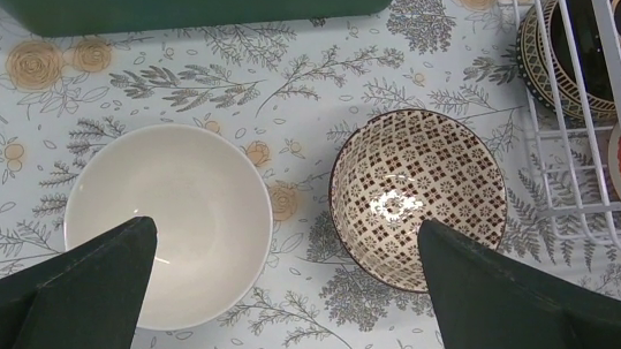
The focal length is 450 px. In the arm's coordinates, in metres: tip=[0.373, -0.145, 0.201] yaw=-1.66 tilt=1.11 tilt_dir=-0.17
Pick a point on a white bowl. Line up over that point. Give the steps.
White bowl: at (180, 176)
Spot straight below the gripper: (257, 251)
Error right in the picture ≈ -0.051 m
Error up in the picture ≈ 0.054 m
Picture right, in the arm's axes = (cos(yaw), sin(yaw)) = (cos(-1.66), sin(-1.66)) = (-0.089, -0.996)
Picture up, in the arm's axes = (-sin(yaw), cos(yaw)) = (0.996, -0.089)
Move = error right × picture right + error up × picture up = -0.051 × (-0.089, -0.996) + 0.054 × (0.996, -0.089) = (0.058, 0.046) m
Goal = tip + move = (0.373, -0.145) + (0.058, 0.046) = (0.431, -0.099) m
Length of the move = √(0.058² + 0.046²) = 0.074 m
Lined up before the move (within 0.02 m)? 0.074 ≥ 0.02, so no
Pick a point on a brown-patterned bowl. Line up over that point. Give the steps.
Brown-patterned bowl: at (413, 166)
Spot straight below the gripper: (257, 251)
Error right in the picture ≈ 0.117 m
Error up in the picture ≈ 0.066 m
Picture right, in the arm's axes = (cos(yaw), sin(yaw)) = (cos(-1.66), sin(-1.66)) = (-0.089, -0.996)
Picture up, in the arm's axes = (-sin(yaw), cos(yaw)) = (0.996, -0.089)
Move = error right × picture right + error up × picture up = 0.117 × (-0.089, -0.996) + 0.066 × (0.996, -0.089) = (0.055, -0.122) m
Goal = tip + move = (0.373, -0.145) + (0.055, -0.122) = (0.428, -0.267) m
Length of the move = √(0.055² + (-0.122)²) = 0.134 m
Lined up before the move (within 0.02 m)? 0.134 ≥ 0.02, so no
